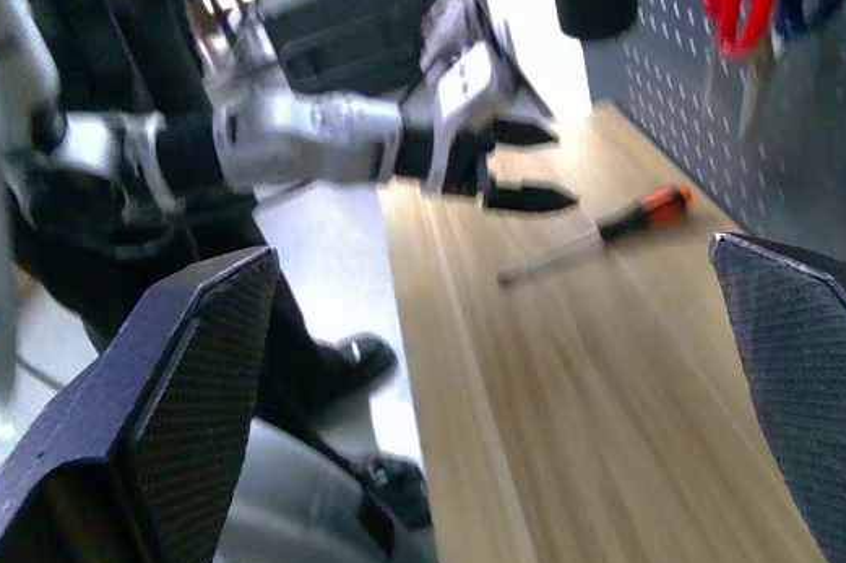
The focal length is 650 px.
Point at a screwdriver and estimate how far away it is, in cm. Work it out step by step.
Position in the image: (664, 205)
Edges: (501, 272), (691, 196)
Size in the image = sqrt((691 - 501)**2 + (272 - 196)**2) = 205 px
Actual size ~ 17.6 cm
Depth = focal length * actual size / size in the image = 650 * 17.6 / 205 = 55.8 cm
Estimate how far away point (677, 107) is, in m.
0.59
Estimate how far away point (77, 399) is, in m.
0.06
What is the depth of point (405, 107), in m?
0.48
